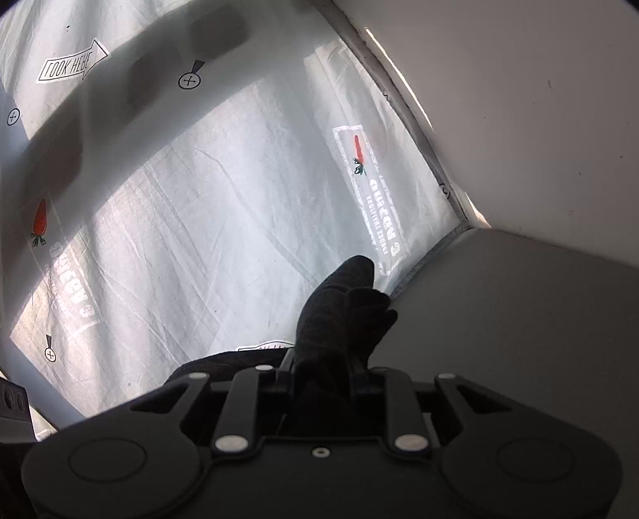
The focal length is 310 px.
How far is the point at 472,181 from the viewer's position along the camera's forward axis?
41.6 cm

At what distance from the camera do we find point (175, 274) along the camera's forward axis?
416 mm

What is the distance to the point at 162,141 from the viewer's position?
0.373 m

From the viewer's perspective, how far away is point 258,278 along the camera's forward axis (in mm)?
457

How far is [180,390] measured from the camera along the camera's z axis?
79 mm

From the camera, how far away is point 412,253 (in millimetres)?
454

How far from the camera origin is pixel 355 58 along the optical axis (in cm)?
41.4

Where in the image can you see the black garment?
(342, 315)

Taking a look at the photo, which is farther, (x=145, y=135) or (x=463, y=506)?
(x=145, y=135)

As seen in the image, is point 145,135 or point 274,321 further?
point 274,321

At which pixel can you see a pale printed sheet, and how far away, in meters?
[215,208], 0.415 meters

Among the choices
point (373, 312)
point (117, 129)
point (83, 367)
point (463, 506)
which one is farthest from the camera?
point (83, 367)

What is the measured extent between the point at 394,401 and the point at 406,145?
1.551ft

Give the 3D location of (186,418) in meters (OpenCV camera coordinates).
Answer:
(-0.032, 0.038, 0.062)

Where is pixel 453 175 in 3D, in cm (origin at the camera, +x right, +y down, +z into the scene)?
(21.5, -13.8, 45.1)

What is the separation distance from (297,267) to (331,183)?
0.451 feet

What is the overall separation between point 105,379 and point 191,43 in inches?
22.45

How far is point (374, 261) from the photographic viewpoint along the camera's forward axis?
0.484 metres

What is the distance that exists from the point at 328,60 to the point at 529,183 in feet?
1.112
